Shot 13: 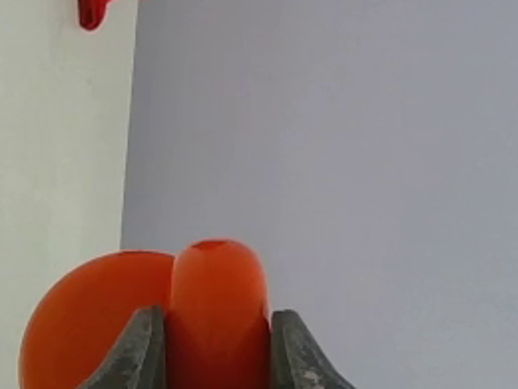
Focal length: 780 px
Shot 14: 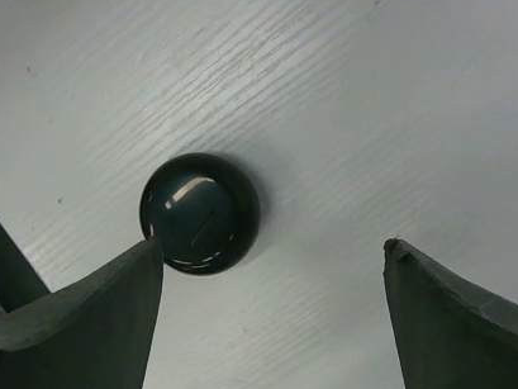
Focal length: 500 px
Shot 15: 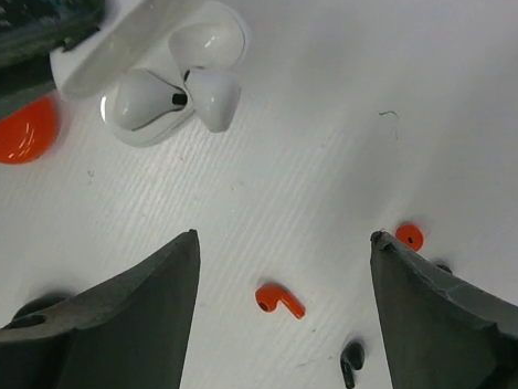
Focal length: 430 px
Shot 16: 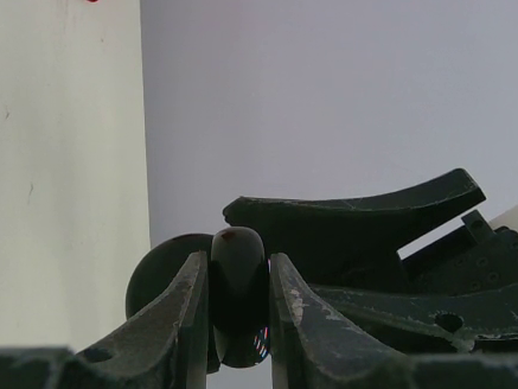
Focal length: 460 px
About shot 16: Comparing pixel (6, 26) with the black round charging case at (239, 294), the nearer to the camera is the black round charging case at (239, 294).
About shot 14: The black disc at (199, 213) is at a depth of 0.19 m.
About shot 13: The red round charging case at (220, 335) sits 0.14 m from the camera.
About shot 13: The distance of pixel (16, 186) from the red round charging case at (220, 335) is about 0.32 m.
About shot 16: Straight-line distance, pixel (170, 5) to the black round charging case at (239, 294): 0.68 m.
